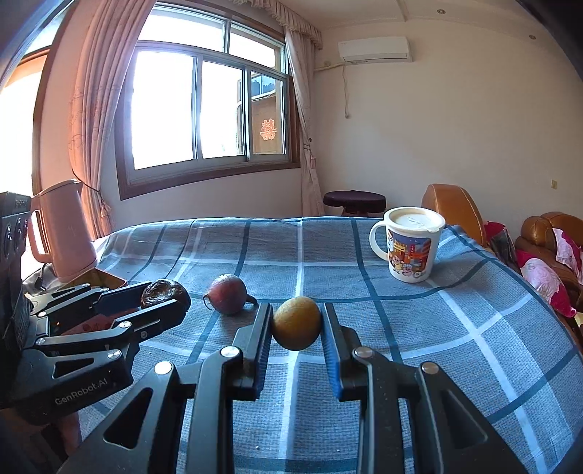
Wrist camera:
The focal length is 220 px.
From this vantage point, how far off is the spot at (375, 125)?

202.5 cm, roughly.

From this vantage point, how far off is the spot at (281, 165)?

212.3 cm, roughly.

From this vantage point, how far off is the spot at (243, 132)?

174.3 cm, roughly.

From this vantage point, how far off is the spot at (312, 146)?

238.7 cm, roughly.

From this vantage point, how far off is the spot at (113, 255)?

41.7 cm, roughly.

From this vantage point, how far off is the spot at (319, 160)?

250.2 cm, roughly.

